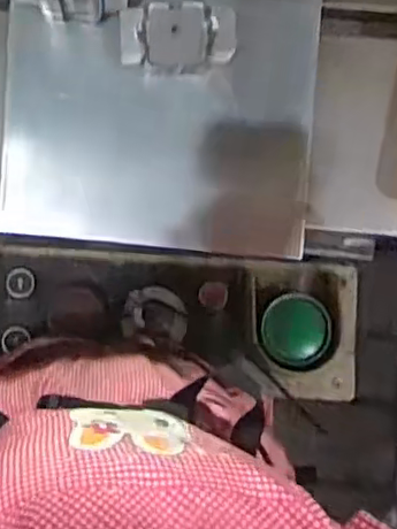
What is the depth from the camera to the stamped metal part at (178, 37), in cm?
55.9
